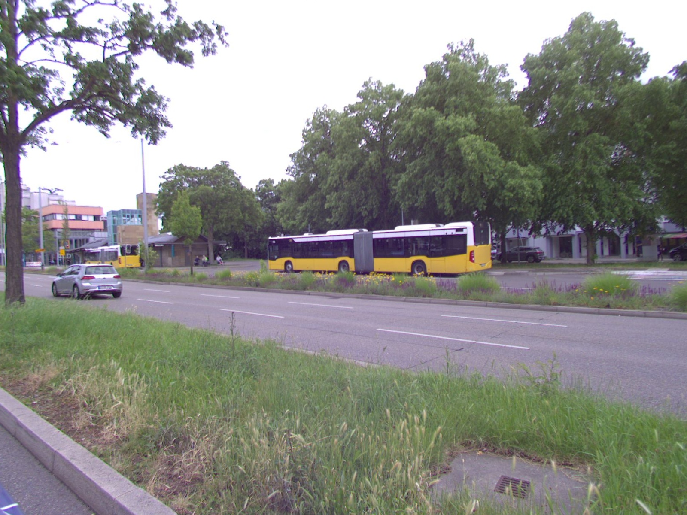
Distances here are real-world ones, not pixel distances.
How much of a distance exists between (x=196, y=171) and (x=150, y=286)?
28.3 metres

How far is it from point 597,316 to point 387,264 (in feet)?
53.9

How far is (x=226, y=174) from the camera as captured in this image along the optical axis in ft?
167

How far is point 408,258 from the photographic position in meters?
26.3

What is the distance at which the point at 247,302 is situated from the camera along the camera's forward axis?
52.1 feet

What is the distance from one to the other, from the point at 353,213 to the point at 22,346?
3106cm

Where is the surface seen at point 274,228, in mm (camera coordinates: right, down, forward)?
(-12211, -4911, 74268)

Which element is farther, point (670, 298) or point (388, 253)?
point (388, 253)

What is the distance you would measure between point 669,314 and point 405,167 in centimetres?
2414

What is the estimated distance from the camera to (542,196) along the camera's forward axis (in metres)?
25.7

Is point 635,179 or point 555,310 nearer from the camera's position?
point 555,310

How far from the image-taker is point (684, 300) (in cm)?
1143

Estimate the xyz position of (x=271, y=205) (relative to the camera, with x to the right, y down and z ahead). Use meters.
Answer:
(-12.86, -8.92, 75.12)

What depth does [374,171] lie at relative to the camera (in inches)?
1357

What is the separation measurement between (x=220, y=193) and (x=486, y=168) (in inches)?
1244

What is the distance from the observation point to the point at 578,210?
26857mm

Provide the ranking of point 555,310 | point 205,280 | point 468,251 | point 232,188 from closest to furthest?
point 555,310, point 468,251, point 205,280, point 232,188

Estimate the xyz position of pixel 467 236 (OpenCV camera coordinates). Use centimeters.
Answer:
(670, -109, 2374)

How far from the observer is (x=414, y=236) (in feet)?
85.4

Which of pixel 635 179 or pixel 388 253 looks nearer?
pixel 388 253

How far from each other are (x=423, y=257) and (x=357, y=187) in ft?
31.1

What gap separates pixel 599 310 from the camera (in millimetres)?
11964

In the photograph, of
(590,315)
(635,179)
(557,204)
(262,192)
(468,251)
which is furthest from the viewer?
(262,192)
